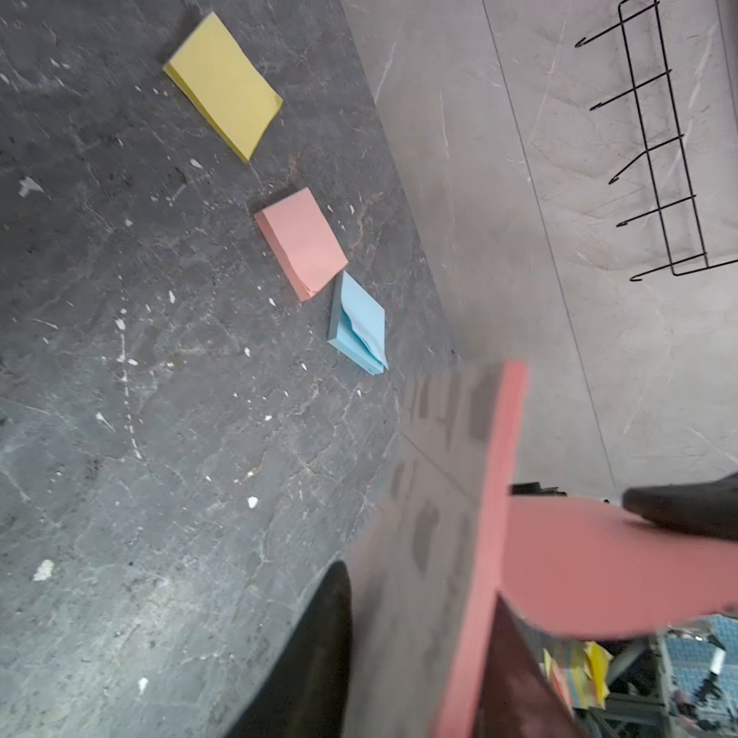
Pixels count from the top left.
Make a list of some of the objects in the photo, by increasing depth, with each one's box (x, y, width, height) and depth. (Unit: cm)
- yellow sticky note pad: [164, 13, 119, 149], 31.5 cm
- blue sticky note pad: [328, 271, 59, 104], 40.9 cm

